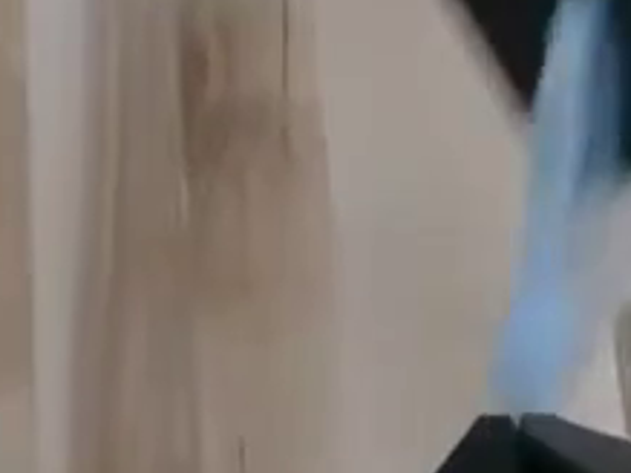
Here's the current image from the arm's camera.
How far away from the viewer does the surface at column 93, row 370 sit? ~27.0cm
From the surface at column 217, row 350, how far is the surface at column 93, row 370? ~3.5cm
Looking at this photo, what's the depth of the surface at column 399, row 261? ~29.2cm
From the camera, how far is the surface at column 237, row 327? ~27.9cm
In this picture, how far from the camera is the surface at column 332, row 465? ~27.3cm
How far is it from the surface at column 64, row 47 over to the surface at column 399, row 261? ~11.9cm
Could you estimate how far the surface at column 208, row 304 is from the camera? ~28.0cm
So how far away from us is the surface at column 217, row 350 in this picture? ~27.7cm
